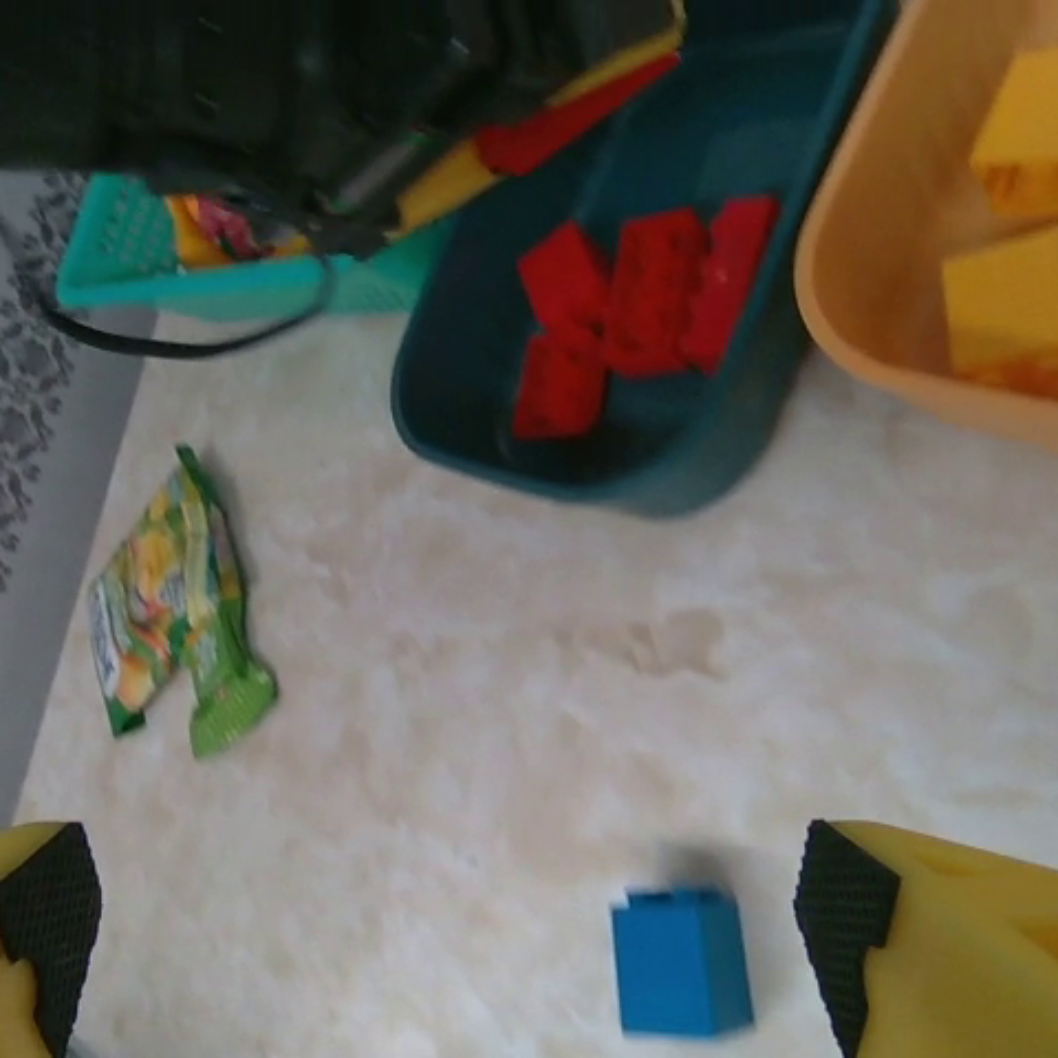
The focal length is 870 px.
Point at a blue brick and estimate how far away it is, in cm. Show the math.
Pixel: (682, 966)
Opposite edges: (616, 970), (746, 958)
Apparent span = sqrt((746 - 616)^2 + (970 - 958)^2) = 131 px
Real span ≈ 4.2 cm
Depth = focal length * real span / apparent span = 870 * 4.2 / 131 = 27.9 cm
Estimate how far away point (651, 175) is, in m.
0.404
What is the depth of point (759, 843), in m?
0.293
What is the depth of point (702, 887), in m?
0.300
